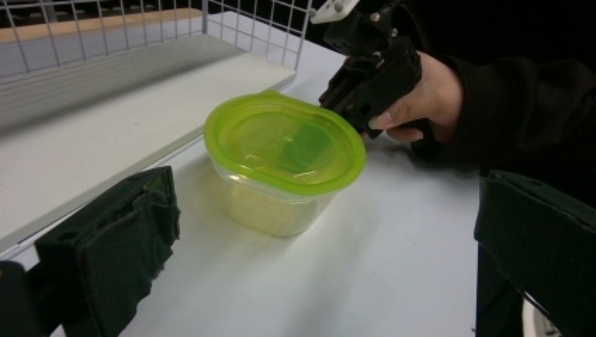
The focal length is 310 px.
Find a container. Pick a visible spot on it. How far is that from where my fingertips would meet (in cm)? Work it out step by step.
Where the fingertips would meet: at (324, 189), depth ≈ 11.4 cm
Container: at (286, 148), depth ≈ 21.8 cm
Forward = object depth - fingertip depth = 21.8 - 11.4 = 10.4 cm
Right of the fingertips ≈ -1.8 cm
Down from the fingertips ≈ -2.2 cm
Total distance = √(forward² + right² + down²) = √(10.4² + (-1.8)² + (-2.2)²) = 10.8 cm
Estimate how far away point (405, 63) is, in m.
0.237
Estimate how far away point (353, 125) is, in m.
0.253
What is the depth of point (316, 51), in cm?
53.8
